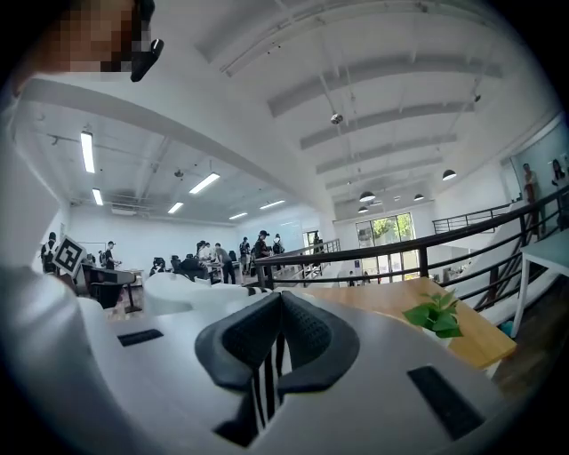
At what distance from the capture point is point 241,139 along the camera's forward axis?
4.671ft

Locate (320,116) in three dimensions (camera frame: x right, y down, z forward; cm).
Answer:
(86.9, -246.6, 251.9)

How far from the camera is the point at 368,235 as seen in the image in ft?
18.456

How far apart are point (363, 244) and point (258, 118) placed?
242.25 inches

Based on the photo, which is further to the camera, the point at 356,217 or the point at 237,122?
the point at 356,217

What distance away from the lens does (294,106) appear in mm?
1975

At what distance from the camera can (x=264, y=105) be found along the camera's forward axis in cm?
204.9

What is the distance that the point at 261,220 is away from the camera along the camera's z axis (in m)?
6.328

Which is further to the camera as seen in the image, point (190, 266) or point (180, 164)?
point (180, 164)

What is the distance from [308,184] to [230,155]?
8.464ft

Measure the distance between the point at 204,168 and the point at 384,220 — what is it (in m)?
7.770

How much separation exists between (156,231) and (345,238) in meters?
8.101

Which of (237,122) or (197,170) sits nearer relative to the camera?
(237,122)

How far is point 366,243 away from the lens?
5577 mm

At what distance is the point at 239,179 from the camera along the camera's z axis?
479.6cm

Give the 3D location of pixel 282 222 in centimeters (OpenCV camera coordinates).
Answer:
(0.2, -12.4, 605.4)

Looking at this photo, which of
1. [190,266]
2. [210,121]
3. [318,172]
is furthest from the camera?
[318,172]

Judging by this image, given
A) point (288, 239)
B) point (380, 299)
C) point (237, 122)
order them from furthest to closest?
point (288, 239), point (237, 122), point (380, 299)

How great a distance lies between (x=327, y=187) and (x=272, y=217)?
2889 mm

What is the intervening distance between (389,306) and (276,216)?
19.107 ft

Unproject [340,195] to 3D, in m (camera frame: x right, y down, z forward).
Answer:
(2.788, -1.463, 6.131)

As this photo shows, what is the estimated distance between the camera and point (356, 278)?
3.358 ft

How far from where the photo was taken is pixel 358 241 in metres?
5.693
